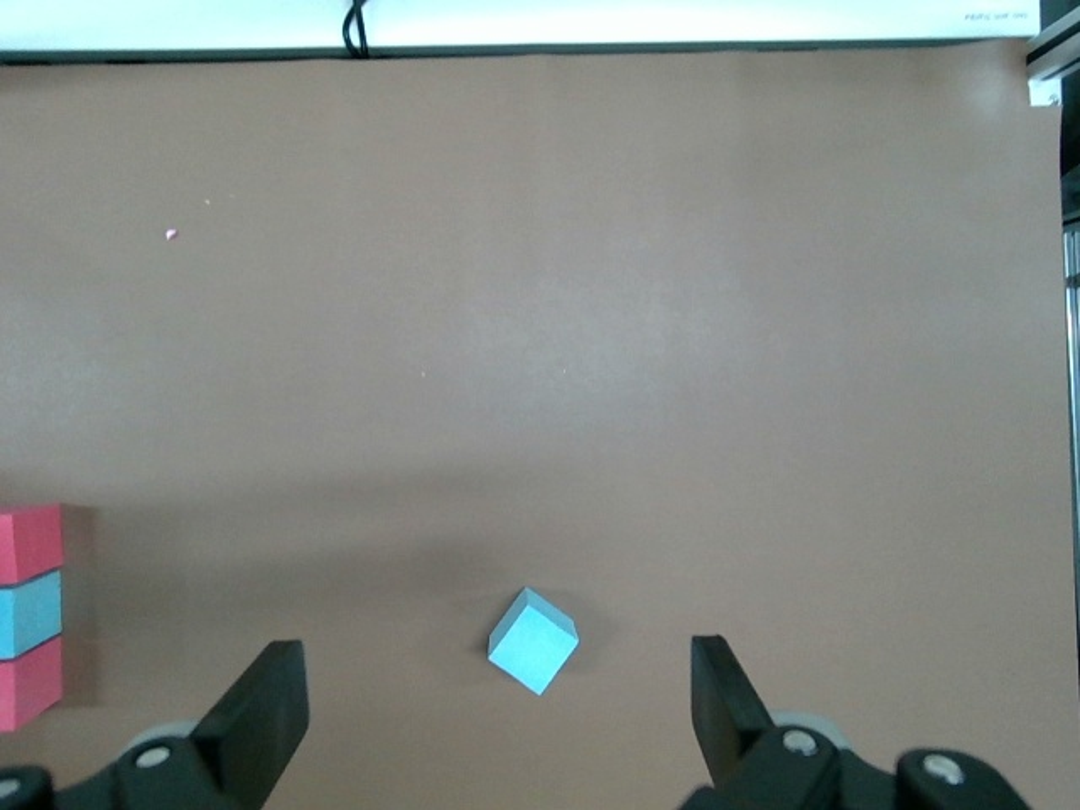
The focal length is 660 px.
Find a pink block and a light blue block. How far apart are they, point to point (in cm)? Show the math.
Pink block: at (31, 544), depth ≈ 57.5 cm
Light blue block: at (534, 640), depth ≈ 58.3 cm
Gap across the image ≈ 45.5 cm
Depth gap = 58.3 - 57.5 = 0.8 cm
Straight-line distance = √(gap across the image² + depth gap²) = √(45.5² + 0.8²) = 45.5 cm
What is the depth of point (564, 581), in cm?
64.2
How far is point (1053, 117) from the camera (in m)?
0.67
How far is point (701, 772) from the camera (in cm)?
65.2
